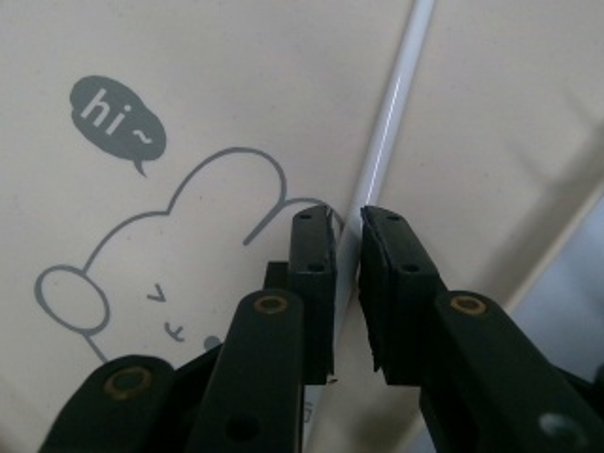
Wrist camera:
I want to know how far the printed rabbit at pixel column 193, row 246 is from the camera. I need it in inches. around 4.5 in
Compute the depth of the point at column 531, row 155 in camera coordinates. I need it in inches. around 4.8 in
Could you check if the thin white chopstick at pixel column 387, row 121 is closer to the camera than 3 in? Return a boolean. false
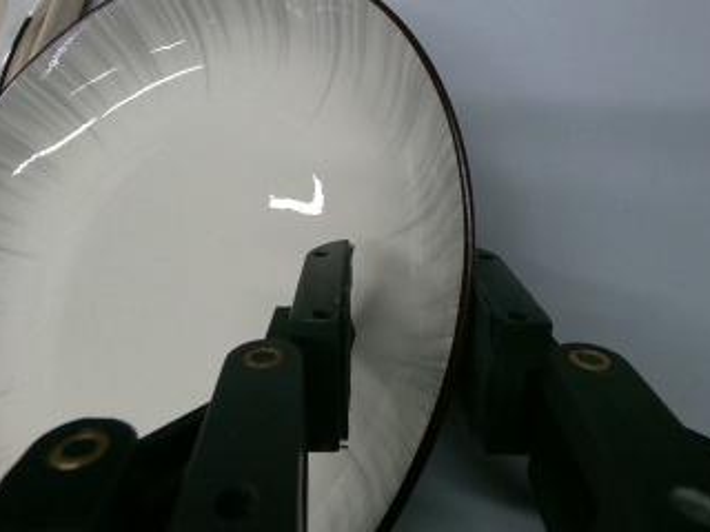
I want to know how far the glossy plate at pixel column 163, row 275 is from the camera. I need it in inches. around 5.8 in
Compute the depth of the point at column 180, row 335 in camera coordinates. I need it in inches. around 5.3 in
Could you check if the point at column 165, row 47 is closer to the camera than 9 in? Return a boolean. true
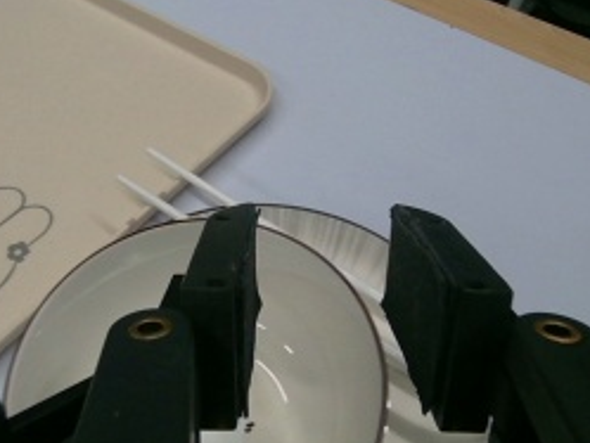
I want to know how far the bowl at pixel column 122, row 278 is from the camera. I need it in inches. around 7.3 in
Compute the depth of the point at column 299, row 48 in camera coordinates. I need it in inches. around 14.7 in
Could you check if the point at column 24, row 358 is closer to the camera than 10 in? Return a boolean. true
